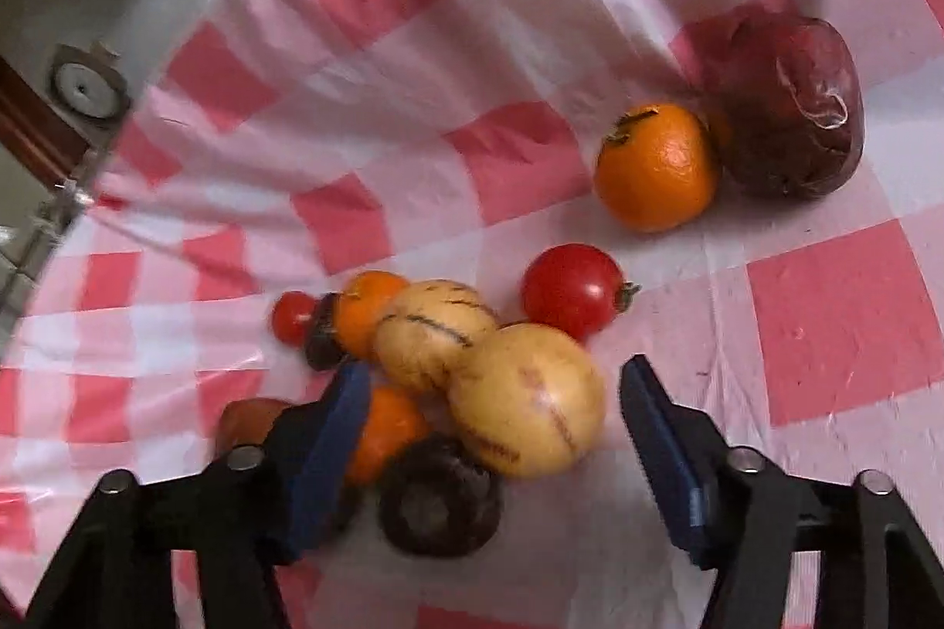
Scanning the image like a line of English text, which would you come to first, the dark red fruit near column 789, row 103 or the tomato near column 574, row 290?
The tomato.
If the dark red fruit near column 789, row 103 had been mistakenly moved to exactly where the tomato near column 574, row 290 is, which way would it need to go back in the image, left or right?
Right.
